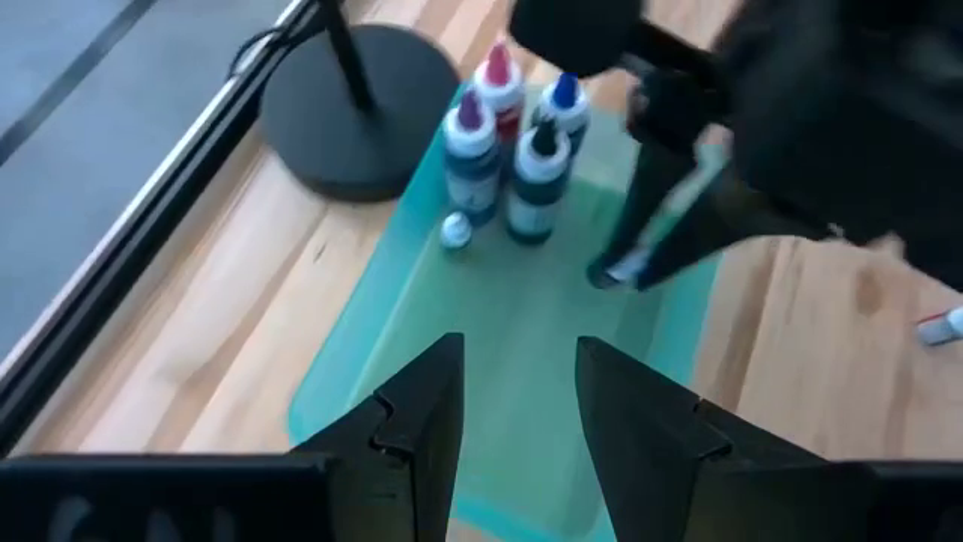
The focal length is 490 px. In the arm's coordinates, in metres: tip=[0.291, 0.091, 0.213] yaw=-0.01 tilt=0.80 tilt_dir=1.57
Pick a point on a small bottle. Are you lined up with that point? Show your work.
Small bottle: at (536, 190)
Spot straight below the gripper: (506, 458)
Error right in the picture: about 0.019 m
Error up in the picture: about 0.139 m
Picture right, in the arm's axes = (cos(yaw), sin(yaw)) = (cos(-0.01), sin(-0.01)) = (1.000, -0.010)
Picture up, in the arm's axes = (-sin(yaw), cos(yaw)) = (0.010, 1.000)
Move = error right * picture right + error up * picture up = 0.019 * (1.000, -0.010) + 0.139 * (0.010, 1.000) = (0.020, 0.139) m
Goal = tip + move = (0.291, 0.091) + (0.020, 0.139) = (0.311, 0.230) m
Distance to move = sqrt(0.020^2 + 0.139^2) = 0.140 m
Lined up (within 0.02 m)? 0.140 >= 0.02, so no
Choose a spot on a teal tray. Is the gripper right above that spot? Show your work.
Teal tray: at (503, 292)
Spot straight below the gripper: (506, 458)
Error right in the picture: about 0.000 m
Error up in the picture: about 0.107 m
Picture right, in the arm's axes = (cos(yaw), sin(yaw)) = (cos(-0.01), sin(-0.01)) = (1.000, -0.010)
Picture up, in the arm's axes = (-sin(yaw), cos(yaw)) = (0.010, 1.000)
Move = error right * picture right + error up * picture up = 0.000 * (1.000, -0.010) + 0.107 * (0.010, 1.000) = (0.001, 0.107) m
Goal = tip + move = (0.291, 0.091) + (0.001, 0.107) = (0.292, 0.198) m
Distance to move = sqrt(0.001^2 + 0.107^2) = 0.107 m
Lined up (within 0.02 m)? 0.107 >= 0.02, so no
